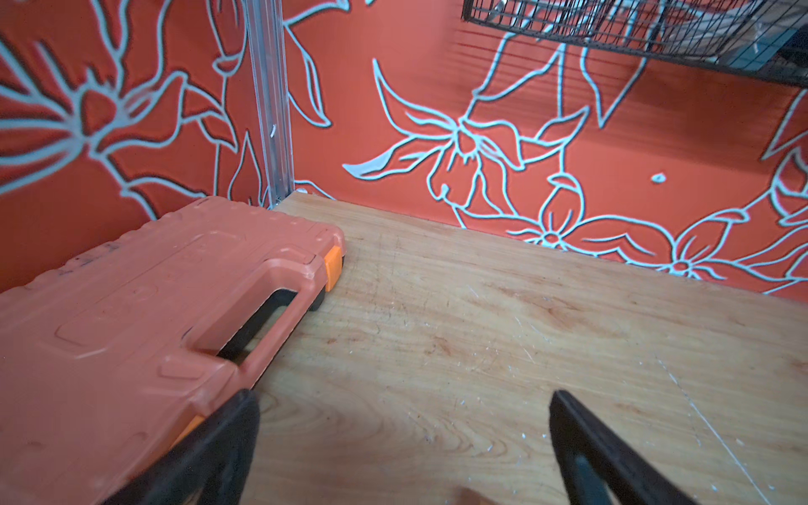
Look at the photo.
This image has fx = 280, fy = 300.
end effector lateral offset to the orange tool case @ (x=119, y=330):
left: 19cm
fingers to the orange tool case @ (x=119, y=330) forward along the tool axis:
8cm
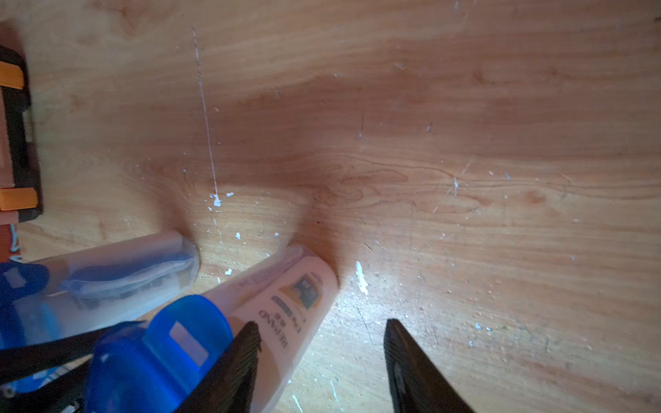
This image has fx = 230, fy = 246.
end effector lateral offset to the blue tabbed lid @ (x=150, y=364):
left: 8cm
